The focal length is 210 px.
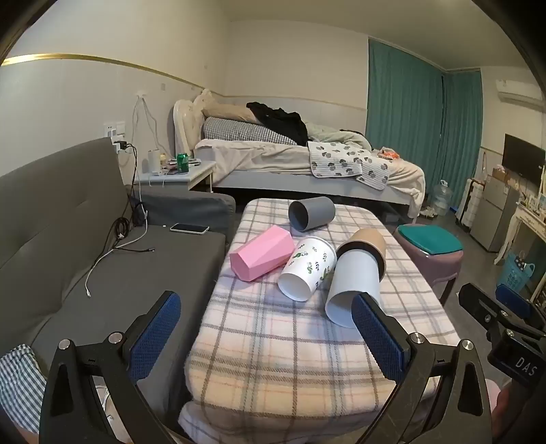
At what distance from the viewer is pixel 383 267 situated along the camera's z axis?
283mm

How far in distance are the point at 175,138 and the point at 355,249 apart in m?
1.57

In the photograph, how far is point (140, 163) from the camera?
1.08 metres

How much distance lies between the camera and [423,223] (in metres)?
1.82

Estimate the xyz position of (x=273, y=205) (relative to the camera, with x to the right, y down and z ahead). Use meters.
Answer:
(0.022, -0.081, 0.614)

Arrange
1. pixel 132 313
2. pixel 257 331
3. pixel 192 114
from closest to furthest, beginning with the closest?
1. pixel 257 331
2. pixel 132 313
3. pixel 192 114

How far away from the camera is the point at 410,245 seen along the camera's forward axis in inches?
21.62

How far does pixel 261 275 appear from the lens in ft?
1.11

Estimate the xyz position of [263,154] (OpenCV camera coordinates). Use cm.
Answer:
(-1.4, -58.2, 147.1)

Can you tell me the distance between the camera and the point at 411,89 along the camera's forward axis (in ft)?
7.02

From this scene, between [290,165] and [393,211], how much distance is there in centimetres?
120.1

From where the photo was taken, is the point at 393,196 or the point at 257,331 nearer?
the point at 257,331

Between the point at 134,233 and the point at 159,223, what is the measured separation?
0.13m

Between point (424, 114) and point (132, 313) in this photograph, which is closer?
point (132, 313)

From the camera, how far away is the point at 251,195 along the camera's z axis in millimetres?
1692

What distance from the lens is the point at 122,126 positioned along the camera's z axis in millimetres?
822

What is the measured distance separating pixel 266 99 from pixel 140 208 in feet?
8.13

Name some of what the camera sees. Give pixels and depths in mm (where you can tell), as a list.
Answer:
- nightstand (196, 172): 1140 mm
- grey sofa (68, 239)
- pink faceted cup (261, 253): 314 mm
- plaid-covered table (273, 342): 230 mm
- white leaf-print cup (307, 268): 276 mm
- tan cup (370, 244): 281 mm
